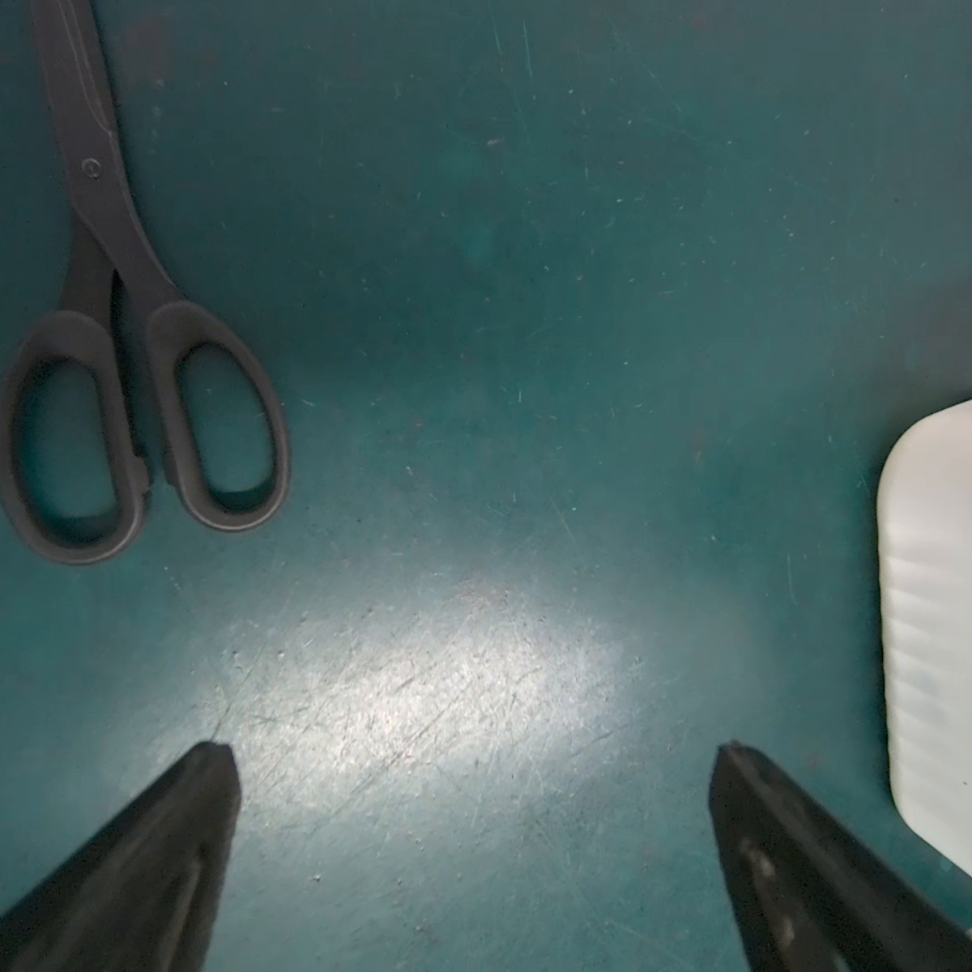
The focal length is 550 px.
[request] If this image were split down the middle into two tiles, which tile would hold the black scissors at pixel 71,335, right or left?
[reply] left
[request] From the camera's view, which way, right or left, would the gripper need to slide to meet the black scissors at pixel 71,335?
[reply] left
